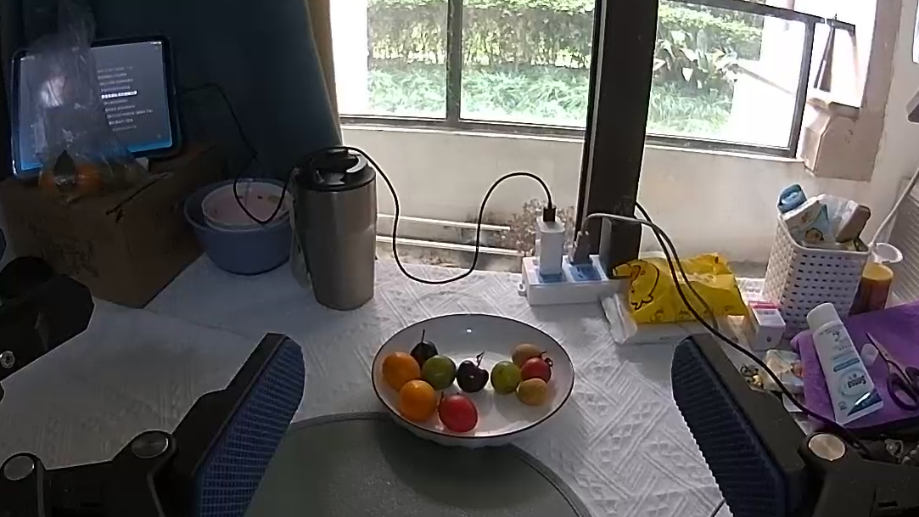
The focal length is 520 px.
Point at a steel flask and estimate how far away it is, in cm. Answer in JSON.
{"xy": [336, 228], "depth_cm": 52.8}
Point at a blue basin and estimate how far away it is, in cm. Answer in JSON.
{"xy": [238, 238], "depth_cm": 56.4}
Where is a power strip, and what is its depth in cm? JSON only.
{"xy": [568, 279], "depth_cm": 59.7}
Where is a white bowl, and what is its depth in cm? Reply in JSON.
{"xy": [550, 401], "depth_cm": 43.0}
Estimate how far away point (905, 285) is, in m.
1.692
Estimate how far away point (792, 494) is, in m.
0.065
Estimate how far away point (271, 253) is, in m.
0.603
